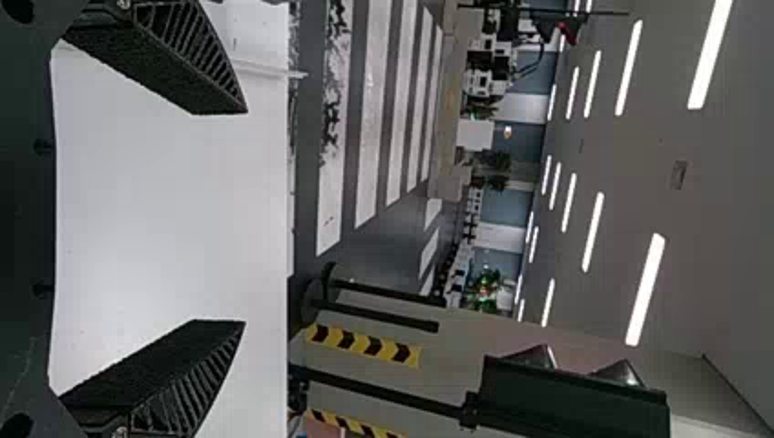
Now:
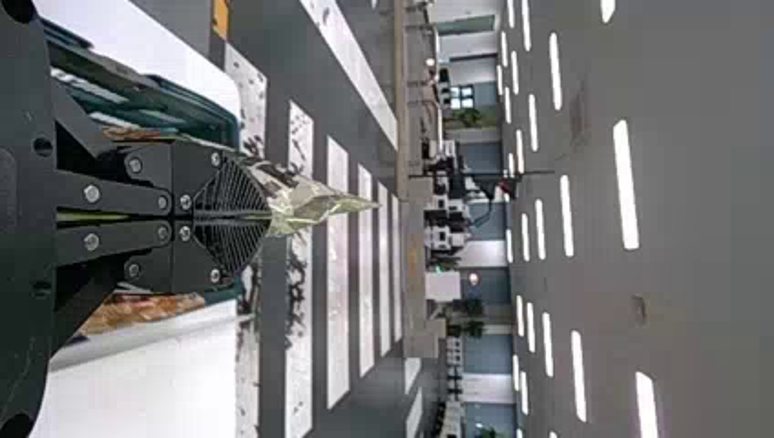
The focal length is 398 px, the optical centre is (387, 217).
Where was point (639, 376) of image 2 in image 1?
[655, 237]
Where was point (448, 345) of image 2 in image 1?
[469, 195]
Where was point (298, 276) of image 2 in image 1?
[334, 96]
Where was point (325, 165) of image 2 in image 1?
out of view
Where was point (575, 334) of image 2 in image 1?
[600, 195]
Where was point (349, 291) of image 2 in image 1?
[383, 121]
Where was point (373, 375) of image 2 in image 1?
[397, 207]
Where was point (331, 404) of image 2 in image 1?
[358, 224]
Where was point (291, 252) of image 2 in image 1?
[328, 69]
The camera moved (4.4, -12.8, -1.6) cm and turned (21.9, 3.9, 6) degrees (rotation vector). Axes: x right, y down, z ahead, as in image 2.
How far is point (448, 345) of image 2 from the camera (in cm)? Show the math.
Same point in image 1: (469, 195)
Lens distortion: small
Without the rotation = (469, 195) rotated by (-21.9, -3.9, -6) degrees = (450, 343)
Shift in x = 450 - 448 = 2 px, too small to triangulate
Depth ≈ 1462.5 cm
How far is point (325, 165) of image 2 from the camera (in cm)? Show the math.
Same point in image 1: out of view, so can't triangulate
Depth ≈ 328.6 cm
